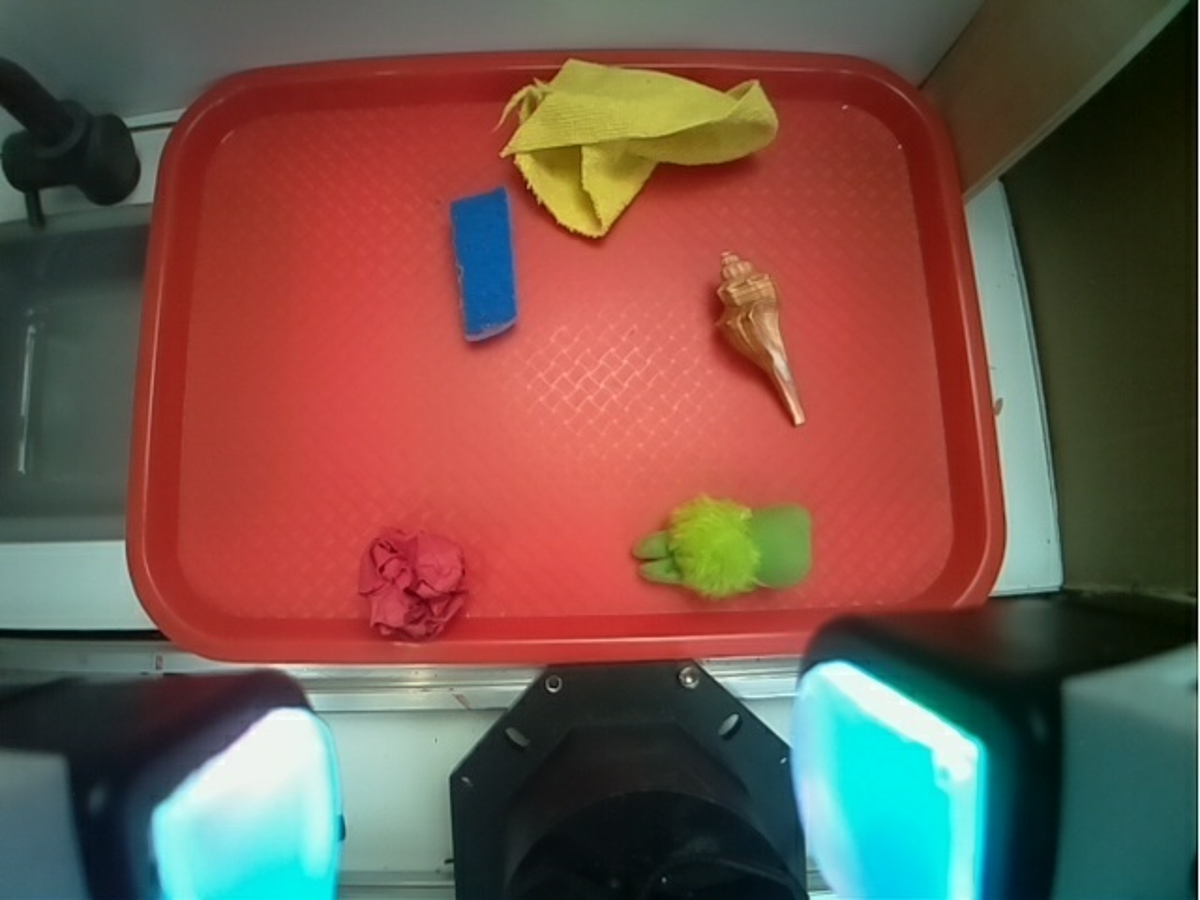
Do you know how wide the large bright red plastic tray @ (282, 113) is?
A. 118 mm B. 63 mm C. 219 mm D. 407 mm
D. 407 mm
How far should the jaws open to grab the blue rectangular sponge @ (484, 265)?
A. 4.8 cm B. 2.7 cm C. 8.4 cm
B. 2.7 cm
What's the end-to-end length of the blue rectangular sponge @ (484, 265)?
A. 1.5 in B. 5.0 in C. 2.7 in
C. 2.7 in
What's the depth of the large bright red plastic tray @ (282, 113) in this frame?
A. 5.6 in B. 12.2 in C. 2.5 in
B. 12.2 in
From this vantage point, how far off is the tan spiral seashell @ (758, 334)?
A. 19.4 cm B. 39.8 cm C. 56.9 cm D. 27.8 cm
D. 27.8 cm
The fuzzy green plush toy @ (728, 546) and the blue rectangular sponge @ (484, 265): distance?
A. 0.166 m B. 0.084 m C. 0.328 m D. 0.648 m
A. 0.166 m
